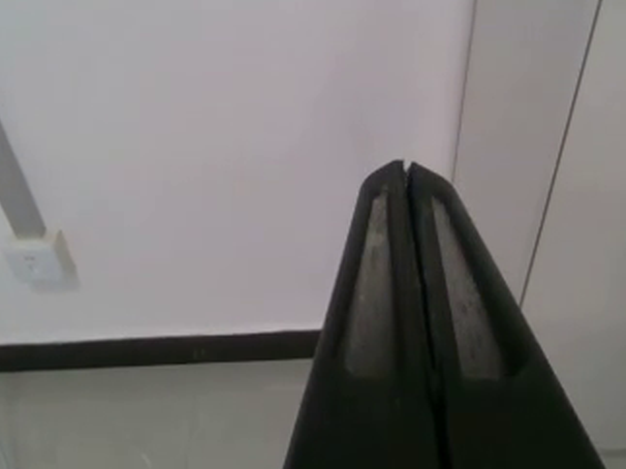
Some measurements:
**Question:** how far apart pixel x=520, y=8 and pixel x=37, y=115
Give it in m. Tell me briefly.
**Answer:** Somewhere around 0.501 metres.

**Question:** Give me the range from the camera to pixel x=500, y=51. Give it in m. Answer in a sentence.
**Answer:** It's roughly 0.532 metres from the lens.

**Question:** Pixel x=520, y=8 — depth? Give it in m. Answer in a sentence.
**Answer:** That's 0.474 metres.

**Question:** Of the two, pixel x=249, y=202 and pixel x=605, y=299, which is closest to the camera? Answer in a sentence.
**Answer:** Pixel x=605, y=299 is nearer.

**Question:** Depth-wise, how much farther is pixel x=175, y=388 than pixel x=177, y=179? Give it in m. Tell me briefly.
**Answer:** Around 0.194 metres, I think.

